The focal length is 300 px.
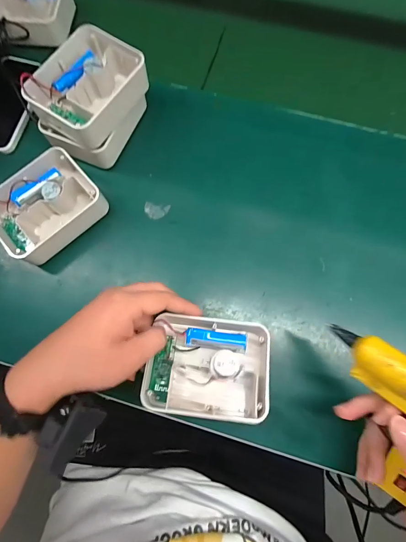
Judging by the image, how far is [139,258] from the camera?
1.240 ft

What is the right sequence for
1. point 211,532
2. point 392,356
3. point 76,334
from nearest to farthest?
point 392,356, point 76,334, point 211,532

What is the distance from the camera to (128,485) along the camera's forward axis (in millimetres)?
389

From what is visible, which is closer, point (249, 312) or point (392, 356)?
point (392, 356)

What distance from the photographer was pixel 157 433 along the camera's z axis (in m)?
0.50

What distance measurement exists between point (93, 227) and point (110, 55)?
21.2 centimetres

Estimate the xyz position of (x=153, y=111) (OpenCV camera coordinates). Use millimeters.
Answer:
(-73, -236, 438)

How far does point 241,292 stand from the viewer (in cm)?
37.8

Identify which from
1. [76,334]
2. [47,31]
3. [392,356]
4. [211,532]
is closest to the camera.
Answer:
[392,356]

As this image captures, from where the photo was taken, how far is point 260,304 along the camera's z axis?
37.0cm

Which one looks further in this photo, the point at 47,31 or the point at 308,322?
the point at 47,31

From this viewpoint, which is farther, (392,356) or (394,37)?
(394,37)

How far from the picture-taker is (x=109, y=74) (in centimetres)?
37.2

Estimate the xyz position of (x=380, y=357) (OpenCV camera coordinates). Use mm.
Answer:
(147, 72, 246)

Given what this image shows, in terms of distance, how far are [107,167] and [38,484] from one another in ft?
1.56

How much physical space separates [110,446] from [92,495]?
69 millimetres

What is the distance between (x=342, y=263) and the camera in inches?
15.05

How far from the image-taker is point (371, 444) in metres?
0.28

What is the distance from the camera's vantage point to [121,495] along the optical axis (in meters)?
0.38

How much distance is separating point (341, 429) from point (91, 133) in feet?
1.44

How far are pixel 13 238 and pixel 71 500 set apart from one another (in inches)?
14.20

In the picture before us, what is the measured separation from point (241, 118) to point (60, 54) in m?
0.26

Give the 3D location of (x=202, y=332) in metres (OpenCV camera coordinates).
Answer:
(-0.001, 0.069, 0.332)
